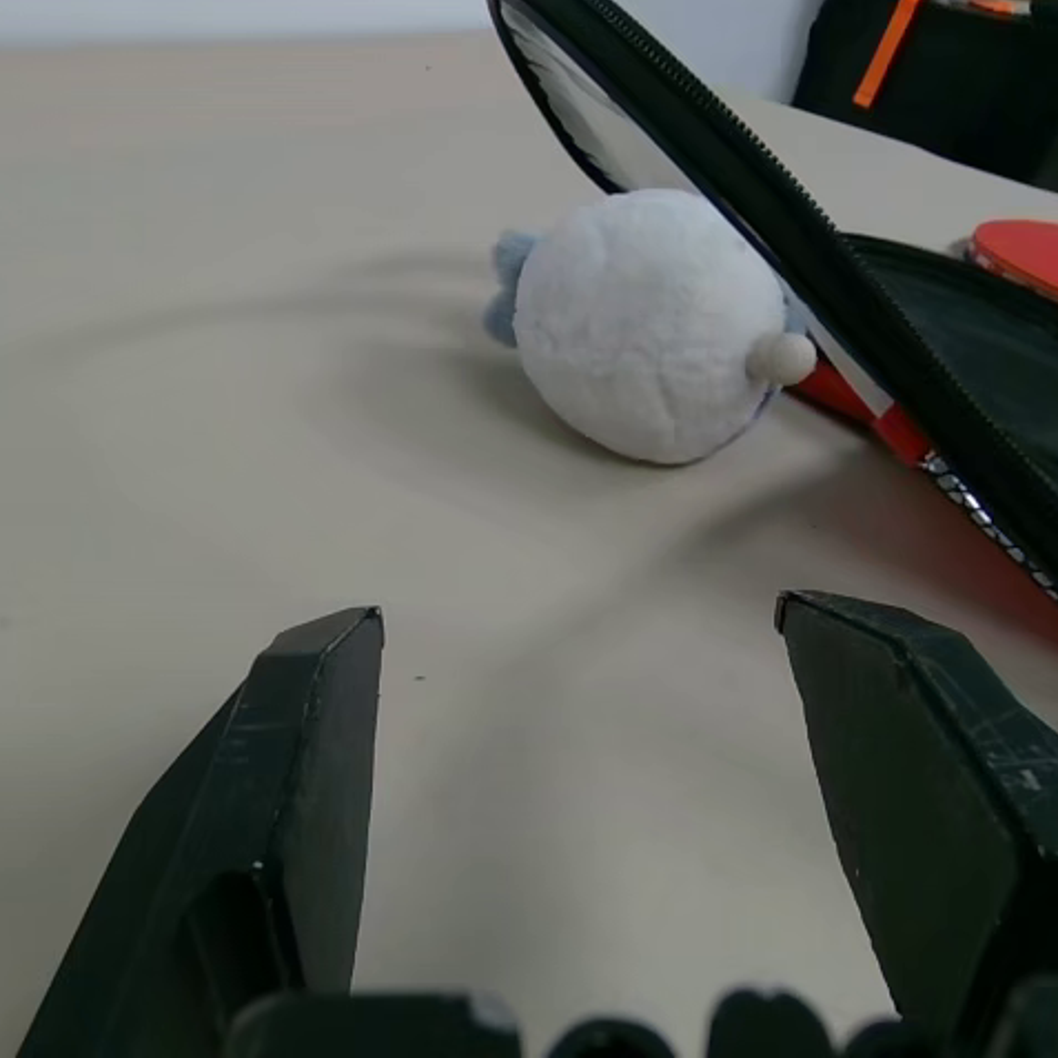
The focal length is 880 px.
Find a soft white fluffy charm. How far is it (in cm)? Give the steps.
Location: (642, 313)
Edges: (567, 220), (737, 436)
Apparent size = sqrt((737 - 567)^2 + (436 - 220)^2) = 275 px
Real size ≈ 6.6 cm
Depth = focal length * real size / apparent size = 880 * 6.6 / 275 = 21.1 cm
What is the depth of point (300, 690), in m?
0.075
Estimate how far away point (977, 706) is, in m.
0.072
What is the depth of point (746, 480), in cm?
22.8
